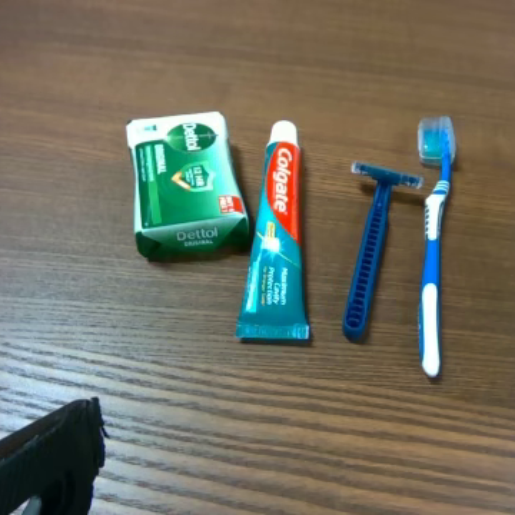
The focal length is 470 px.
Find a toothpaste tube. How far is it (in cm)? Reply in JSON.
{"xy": [272, 316], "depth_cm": 22.4}
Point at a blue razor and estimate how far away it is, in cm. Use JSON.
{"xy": [389, 178], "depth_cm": 28.4}
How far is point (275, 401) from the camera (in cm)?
20.9
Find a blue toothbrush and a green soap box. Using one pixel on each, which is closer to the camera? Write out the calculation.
Blue toothbrush: at (434, 130), depth ≈ 32.1 cm
Green soap box: at (189, 206), depth ≈ 23.4 cm
Comparison: 23.4 < 32.1
Closer to the camera: green soap box
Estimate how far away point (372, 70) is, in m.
0.375
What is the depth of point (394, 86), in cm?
36.6
